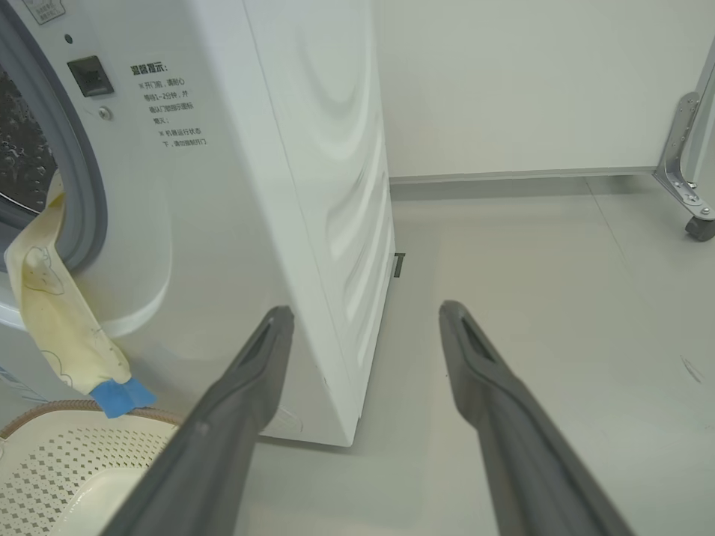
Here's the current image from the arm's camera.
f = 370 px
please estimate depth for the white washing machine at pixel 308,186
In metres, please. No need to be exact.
Approximately 0.31 m.

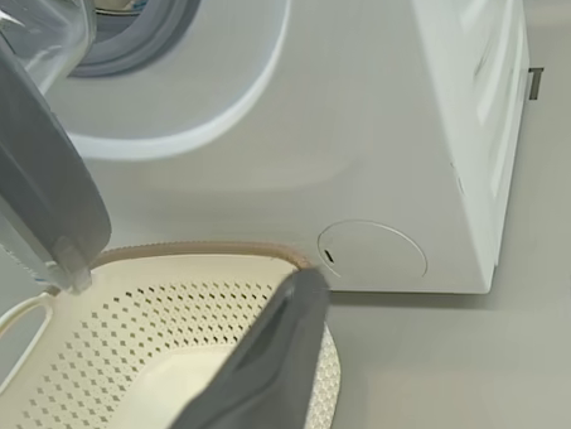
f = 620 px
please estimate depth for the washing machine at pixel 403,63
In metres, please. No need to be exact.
Approximately 0.43 m.

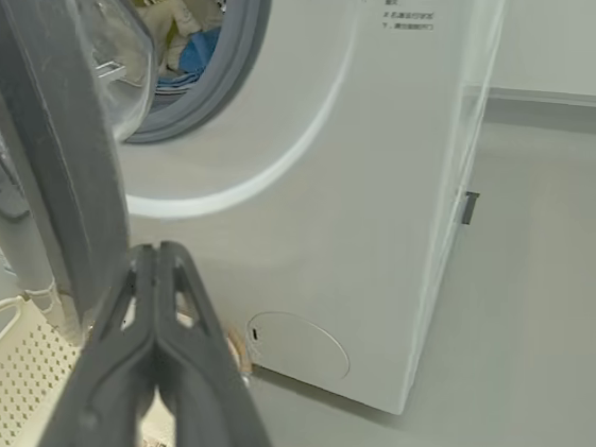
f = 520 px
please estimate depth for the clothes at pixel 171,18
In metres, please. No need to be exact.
Approximately 0.55 m.

